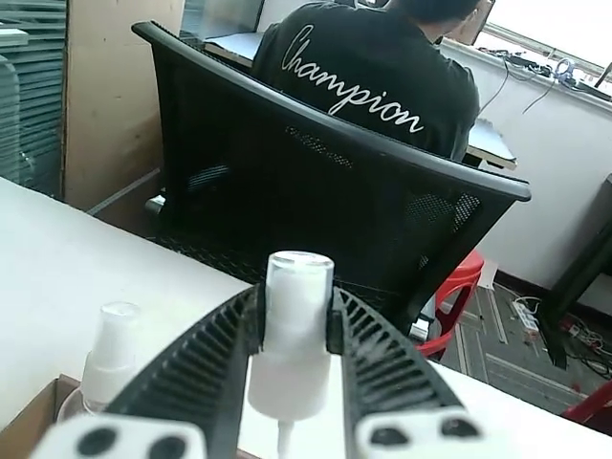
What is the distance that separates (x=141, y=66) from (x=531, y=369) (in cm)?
175.6

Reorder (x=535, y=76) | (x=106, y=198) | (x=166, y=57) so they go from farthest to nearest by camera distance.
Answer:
(x=535, y=76), (x=106, y=198), (x=166, y=57)

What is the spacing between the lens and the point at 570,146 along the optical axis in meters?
1.97

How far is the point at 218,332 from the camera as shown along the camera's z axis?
10.7 centimetres

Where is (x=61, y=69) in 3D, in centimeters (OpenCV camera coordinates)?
(-55.6, -35.3, 94.9)

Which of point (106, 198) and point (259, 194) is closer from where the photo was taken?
point (259, 194)

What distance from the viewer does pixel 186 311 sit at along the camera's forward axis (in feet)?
1.34

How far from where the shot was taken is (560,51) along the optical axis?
77.67 inches

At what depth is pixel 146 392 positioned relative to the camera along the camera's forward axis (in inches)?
3.34

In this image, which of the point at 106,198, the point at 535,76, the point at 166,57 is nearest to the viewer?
the point at 166,57

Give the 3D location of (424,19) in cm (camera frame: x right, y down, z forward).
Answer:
(16.9, -32.5, 66.9)

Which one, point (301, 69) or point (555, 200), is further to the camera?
point (555, 200)

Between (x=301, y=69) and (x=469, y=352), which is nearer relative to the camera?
(x=301, y=69)

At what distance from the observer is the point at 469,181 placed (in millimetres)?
478

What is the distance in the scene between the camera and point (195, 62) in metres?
0.47

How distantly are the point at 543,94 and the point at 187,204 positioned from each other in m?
1.83

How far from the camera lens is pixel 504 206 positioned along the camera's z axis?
1.616 ft

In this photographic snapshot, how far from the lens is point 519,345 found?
183.6 cm

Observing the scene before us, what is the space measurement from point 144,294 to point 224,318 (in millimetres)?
330

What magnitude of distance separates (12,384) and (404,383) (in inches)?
12.95

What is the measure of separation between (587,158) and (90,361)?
2264 mm

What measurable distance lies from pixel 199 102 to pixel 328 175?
0.18 metres

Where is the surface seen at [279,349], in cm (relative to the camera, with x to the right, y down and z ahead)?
(-1.1, 3.6, 13.2)
